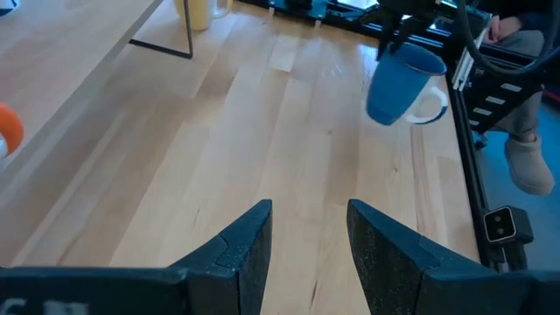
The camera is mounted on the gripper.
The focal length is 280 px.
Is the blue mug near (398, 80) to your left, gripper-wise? Nope.
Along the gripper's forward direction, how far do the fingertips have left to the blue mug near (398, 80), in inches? About 13.2 inches.
